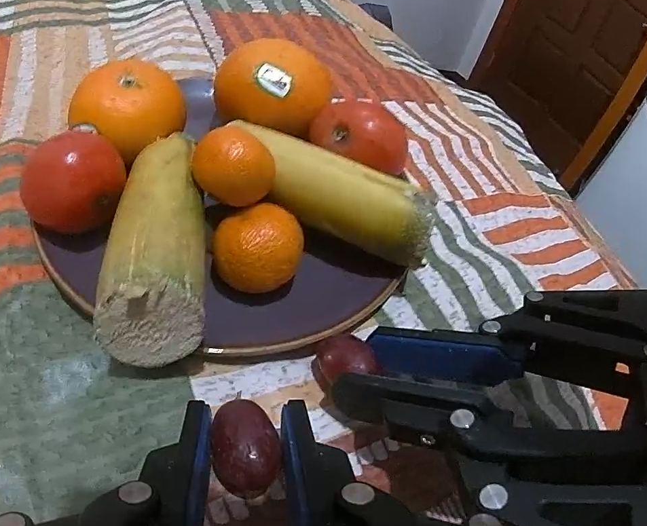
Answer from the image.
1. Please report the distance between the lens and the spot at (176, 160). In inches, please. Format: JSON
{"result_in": 6.5}
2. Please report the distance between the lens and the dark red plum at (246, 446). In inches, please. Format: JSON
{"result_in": 4.1}
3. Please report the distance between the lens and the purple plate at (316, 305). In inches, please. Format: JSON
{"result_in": 6.7}
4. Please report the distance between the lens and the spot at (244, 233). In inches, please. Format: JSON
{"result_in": 6.3}
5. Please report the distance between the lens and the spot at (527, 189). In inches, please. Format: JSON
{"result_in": 12.3}
